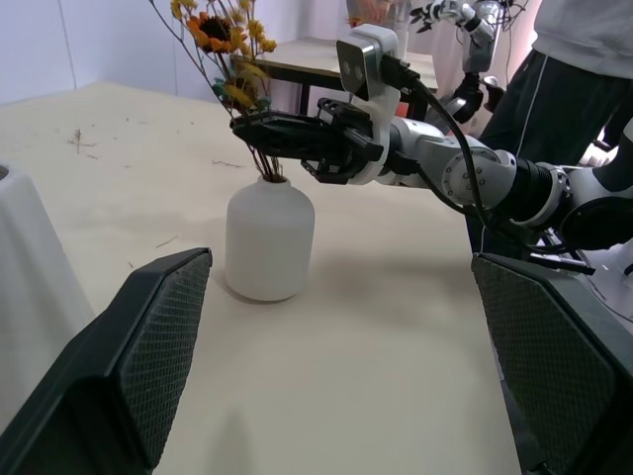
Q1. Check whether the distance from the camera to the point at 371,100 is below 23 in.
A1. yes

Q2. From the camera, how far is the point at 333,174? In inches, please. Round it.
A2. 12 in

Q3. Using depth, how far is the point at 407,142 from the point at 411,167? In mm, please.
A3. 23 mm

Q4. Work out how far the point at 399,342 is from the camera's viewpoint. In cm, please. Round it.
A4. 30 cm

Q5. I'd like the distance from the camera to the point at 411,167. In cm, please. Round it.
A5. 34 cm

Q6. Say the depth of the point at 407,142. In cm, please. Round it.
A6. 34 cm

